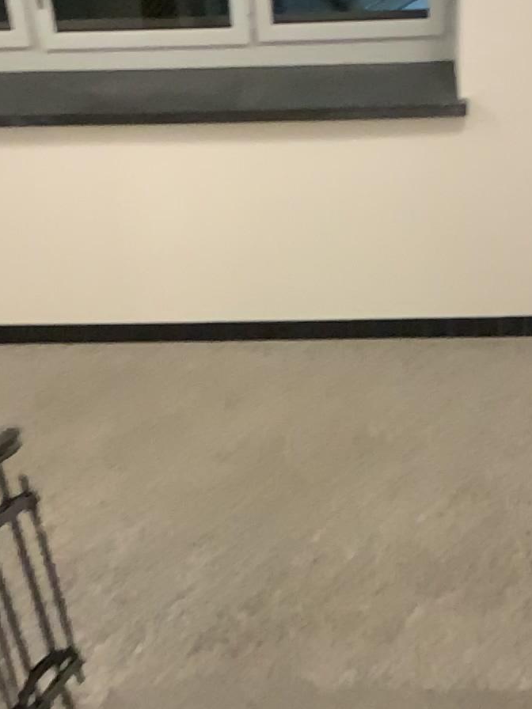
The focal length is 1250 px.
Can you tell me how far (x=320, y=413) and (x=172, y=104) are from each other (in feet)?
4.09

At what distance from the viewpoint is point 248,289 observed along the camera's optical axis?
16.2 ft

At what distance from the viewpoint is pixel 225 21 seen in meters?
4.63

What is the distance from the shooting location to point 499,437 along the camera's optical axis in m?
4.38

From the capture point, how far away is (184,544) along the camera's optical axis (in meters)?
4.05

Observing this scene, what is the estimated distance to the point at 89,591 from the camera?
3882mm

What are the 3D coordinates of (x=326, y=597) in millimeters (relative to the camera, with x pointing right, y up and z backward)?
(183, -737, -3764)

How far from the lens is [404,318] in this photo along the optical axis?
4.92 m

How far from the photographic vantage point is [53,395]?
477cm

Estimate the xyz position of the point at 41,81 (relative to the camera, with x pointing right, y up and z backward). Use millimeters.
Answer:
(-826, 1007, -4709)

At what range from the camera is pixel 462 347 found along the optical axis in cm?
480

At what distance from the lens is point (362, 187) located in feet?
15.3

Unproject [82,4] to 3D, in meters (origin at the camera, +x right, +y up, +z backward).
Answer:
(-0.68, 1.31, -4.77)
